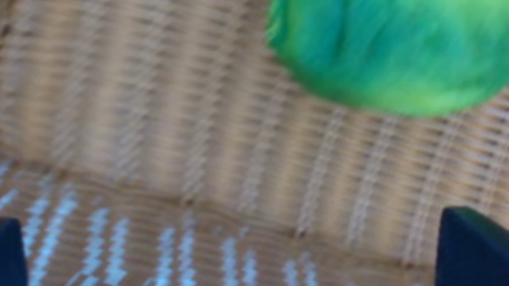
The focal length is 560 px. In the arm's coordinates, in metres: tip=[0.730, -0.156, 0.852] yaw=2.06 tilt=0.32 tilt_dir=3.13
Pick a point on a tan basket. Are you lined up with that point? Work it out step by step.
Tan basket: pixel (106, 102)
Where the gripper would land: (181, 149)
Error right in the image ≈ -0.029 m
Error up in the image ≈ 0.019 m
Image right, in the arm's axes = (cos(yaw), sin(yaw)) = (cos(2.06), sin(2.06)) = (-0.470, 0.883)
Image up, in the arm's axes = (-sin(yaw), cos(yaw)) = (-0.883, -0.470)
Move = error right · image right + error up · image up = -0.029 · (-0.470, 0.883) + 0.019 · (-0.883, -0.470) = (-0.003, -0.035) m
Target = tip + move = (0.730, -0.156) + (-0.003, -0.035) = (0.727, -0.191) m
Length of the move = √((-0.003)² + (-0.035)²) = 0.035 m
Lined up (within 0.02 m)? 0.035 ≥ 0.02, so no
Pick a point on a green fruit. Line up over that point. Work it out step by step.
Green fruit: pixel (388, 21)
Where the gripper would land: (181, 149)
Error right in the image ≈ 0.055 m
Error up in the image ≈ 0.048 m
Image right, in the arm's axes = (cos(yaw), sin(yaw)) = (cos(2.06), sin(2.06)) = (-0.470, 0.883)
Image up, in the arm's axes = (-sin(yaw), cos(yaw)) = (-0.883, -0.470)
Move = error right · image right + error up · image up = 0.055 · (-0.470, 0.883) + 0.048 · (-0.883, -0.470) = (-0.068, 0.026) m
Target = tip + move = (0.730, -0.156) + (-0.068, 0.026) = (0.662, -0.130) m
Length of the move = √((-0.068)² + 0.026²) = 0.073 m
Lined up before the move (within 0.02 m)? 0.073 ≥ 0.02, so no
